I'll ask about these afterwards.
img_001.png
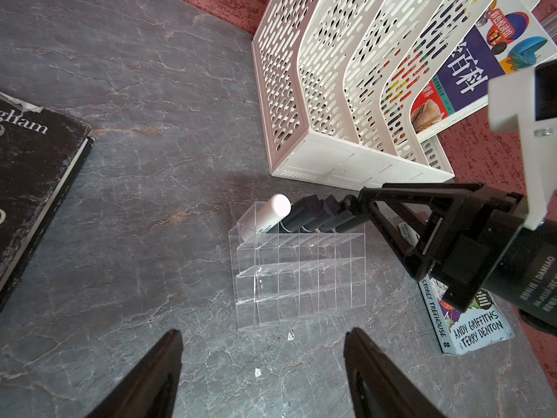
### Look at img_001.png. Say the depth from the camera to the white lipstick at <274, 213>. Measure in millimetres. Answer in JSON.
{"result_mm": 190}

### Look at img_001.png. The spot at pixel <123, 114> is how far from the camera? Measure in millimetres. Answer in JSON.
{"result_mm": 243}

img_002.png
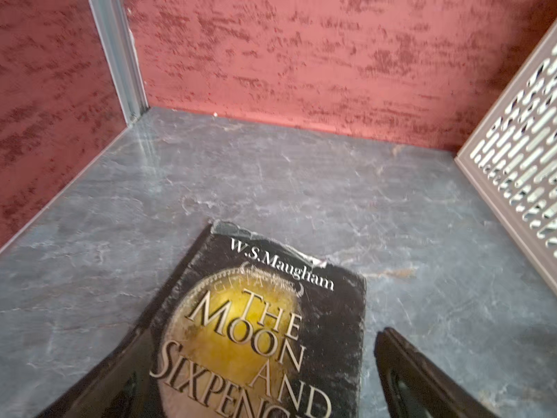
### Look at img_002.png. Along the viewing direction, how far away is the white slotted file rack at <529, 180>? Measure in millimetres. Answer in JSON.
{"result_mm": 288}

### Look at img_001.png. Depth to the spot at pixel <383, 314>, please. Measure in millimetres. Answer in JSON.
{"result_mm": 340}

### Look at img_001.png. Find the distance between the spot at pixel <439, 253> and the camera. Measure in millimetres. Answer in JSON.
{"result_mm": 167}

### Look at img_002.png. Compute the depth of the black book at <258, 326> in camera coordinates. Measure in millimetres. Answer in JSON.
{"result_mm": 164}

